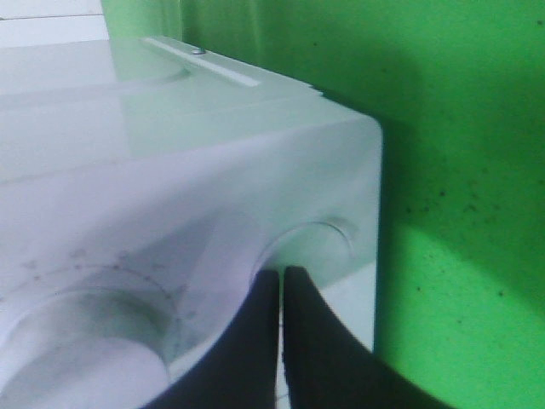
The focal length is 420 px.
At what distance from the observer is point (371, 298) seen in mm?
146

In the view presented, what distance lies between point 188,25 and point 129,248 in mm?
256

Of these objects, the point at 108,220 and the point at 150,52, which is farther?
the point at 150,52

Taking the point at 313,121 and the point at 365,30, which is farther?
the point at 365,30

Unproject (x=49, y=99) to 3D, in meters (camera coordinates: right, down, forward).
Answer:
(-0.076, -0.030, 0.147)

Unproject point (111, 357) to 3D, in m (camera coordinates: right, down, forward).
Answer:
(-0.035, 0.037, 0.093)

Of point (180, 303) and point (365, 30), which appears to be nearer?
point (180, 303)

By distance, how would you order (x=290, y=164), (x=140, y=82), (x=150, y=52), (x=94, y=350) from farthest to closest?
(x=150, y=52), (x=140, y=82), (x=290, y=164), (x=94, y=350)

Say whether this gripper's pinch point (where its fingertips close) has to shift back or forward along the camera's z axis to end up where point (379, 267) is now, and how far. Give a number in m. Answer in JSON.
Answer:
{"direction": "forward", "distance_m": 0.047}

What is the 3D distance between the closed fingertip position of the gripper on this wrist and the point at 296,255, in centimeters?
1.4

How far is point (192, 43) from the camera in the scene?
0.321 m

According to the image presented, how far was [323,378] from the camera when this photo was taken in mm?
66

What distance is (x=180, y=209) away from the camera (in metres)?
0.104

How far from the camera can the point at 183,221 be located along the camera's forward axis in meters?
0.105

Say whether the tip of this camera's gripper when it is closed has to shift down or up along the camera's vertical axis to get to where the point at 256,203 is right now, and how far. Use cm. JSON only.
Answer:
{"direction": "up", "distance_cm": 2.7}

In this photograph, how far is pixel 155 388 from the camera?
0.101 metres

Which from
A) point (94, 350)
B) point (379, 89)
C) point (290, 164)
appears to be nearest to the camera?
point (94, 350)

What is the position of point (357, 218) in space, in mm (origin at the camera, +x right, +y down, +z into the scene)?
(26, 9, 130)

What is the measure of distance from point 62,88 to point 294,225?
10.7cm

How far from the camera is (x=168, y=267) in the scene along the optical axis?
0.354ft

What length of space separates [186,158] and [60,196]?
0.092 feet

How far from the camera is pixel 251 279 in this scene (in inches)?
4.75

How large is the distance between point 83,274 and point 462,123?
0.342ft

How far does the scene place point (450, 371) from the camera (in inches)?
5.55

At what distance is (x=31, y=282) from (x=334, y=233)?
0.260ft

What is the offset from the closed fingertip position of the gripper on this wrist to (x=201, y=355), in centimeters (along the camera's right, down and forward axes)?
(-2.0, 1.5, -0.1)
